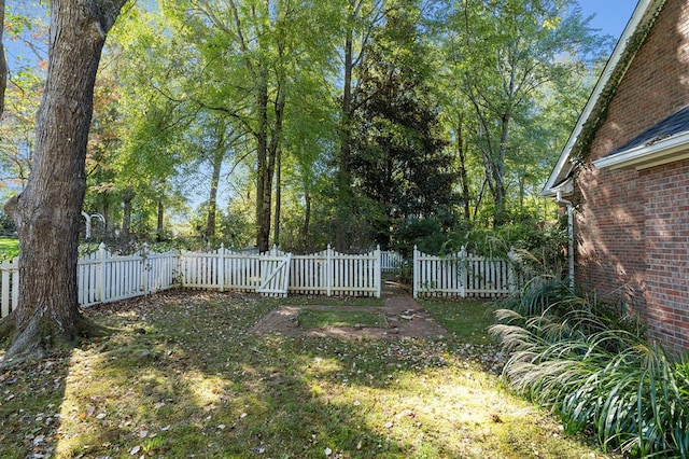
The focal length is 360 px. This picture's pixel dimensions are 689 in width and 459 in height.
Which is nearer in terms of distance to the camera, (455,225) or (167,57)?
(167,57)

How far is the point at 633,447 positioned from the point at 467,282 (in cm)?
762

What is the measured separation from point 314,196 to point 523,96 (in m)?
11.6

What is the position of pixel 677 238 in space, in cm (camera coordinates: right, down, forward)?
(380, 10, 413)

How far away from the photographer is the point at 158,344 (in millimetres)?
5254

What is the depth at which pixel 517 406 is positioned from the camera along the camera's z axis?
361 cm

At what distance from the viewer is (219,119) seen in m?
12.1

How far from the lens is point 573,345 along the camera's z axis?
3932mm

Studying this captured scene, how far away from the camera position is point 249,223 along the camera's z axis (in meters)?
18.3

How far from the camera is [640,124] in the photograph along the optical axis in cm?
615

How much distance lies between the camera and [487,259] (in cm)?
1002

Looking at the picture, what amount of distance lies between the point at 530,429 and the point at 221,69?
11259 mm

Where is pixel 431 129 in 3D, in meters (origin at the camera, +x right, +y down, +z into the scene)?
(4.45, -5.12, 18.64)

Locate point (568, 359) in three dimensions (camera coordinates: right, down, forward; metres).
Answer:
(2.43, 1.41, 3.93)

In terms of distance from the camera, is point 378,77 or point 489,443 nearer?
point 489,443

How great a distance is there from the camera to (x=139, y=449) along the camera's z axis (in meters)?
2.79

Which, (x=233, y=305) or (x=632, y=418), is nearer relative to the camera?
(x=632, y=418)

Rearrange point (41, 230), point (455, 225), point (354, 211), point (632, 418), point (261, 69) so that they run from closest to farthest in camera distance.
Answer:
1. point (632, 418)
2. point (41, 230)
3. point (261, 69)
4. point (354, 211)
5. point (455, 225)

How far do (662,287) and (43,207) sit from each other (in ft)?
26.2

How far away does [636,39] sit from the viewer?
6.08 m

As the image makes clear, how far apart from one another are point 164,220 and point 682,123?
109 ft

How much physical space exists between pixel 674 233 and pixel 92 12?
25.7ft

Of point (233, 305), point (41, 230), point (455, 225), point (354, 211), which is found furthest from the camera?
point (455, 225)
